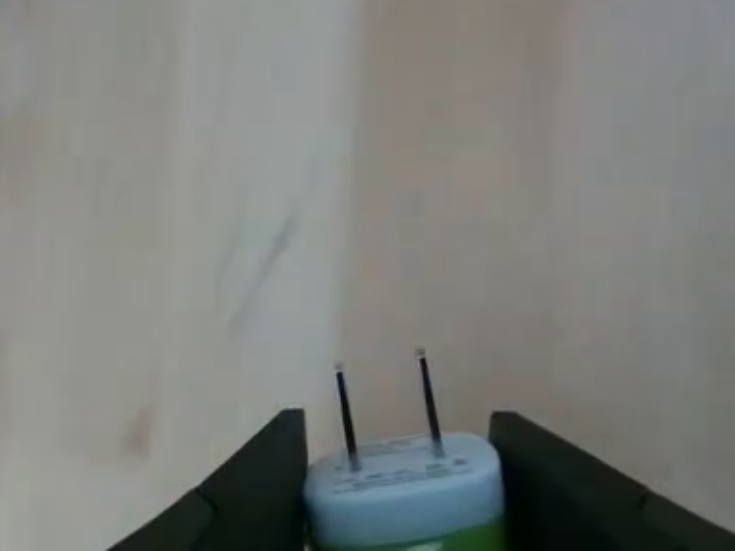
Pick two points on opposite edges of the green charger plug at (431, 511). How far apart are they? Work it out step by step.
Real size ≈ 2.6 cm
Edges: (309, 526), (502, 503)
Size in the image = √((502 - 309)² + (526 - 503)²) = 194 px
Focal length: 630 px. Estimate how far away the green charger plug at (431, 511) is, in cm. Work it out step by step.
Depth = focal length × real size / size in the image = 630 × 2.6 / 194 = 8.4 cm
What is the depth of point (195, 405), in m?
0.15
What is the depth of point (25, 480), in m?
0.16
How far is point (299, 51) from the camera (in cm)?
14.6
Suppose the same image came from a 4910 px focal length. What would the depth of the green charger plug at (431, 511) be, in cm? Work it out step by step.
Depth = focal length × real size / size in the image = 4910 × 2.6 / 194 = 65.8 cm
